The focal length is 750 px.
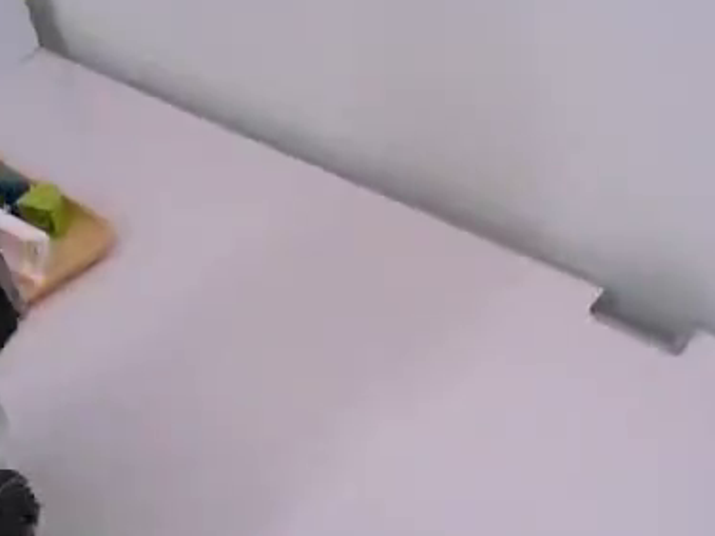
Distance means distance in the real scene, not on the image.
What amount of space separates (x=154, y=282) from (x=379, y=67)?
239 millimetres

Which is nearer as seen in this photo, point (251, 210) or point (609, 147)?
point (609, 147)

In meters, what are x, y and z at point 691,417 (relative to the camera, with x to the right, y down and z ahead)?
(0.197, 0.088, 0.435)

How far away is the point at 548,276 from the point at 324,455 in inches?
8.45

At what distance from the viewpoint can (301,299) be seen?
0.53 metres

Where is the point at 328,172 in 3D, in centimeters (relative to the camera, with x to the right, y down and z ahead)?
(-2.6, -8.5, 65.7)

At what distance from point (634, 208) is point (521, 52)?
13.0 centimetres

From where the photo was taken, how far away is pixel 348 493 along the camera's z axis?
41.3 centimetres

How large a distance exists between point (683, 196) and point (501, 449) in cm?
20.1

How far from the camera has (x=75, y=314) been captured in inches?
21.04

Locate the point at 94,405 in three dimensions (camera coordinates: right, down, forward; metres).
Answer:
(-0.163, 0.085, 0.471)

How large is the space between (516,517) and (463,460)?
0.04 meters

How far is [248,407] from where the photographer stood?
1.517 ft

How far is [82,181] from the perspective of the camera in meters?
0.67

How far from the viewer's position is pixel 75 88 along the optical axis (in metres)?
0.81

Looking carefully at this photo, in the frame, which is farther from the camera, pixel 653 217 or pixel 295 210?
pixel 295 210

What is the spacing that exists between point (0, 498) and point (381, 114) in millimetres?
547

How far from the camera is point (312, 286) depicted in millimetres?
543

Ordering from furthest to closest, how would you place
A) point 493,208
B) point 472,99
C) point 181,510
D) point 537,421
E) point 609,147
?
point 493,208
point 472,99
point 609,147
point 537,421
point 181,510

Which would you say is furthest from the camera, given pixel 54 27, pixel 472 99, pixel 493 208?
pixel 54 27

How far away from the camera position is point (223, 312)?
0.53 m

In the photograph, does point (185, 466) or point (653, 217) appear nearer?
point (185, 466)

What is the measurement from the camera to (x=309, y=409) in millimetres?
458
